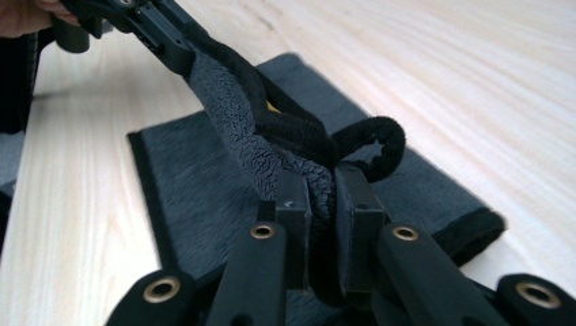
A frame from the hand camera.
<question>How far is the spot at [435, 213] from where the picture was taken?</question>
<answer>15.2 cm</answer>
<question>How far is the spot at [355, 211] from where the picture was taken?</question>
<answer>7.0 cm</answer>
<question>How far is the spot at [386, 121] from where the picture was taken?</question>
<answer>9.5 cm</answer>
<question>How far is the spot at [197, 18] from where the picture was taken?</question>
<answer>37.8 cm</answer>
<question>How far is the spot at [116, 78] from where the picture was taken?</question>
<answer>31.2 cm</answer>
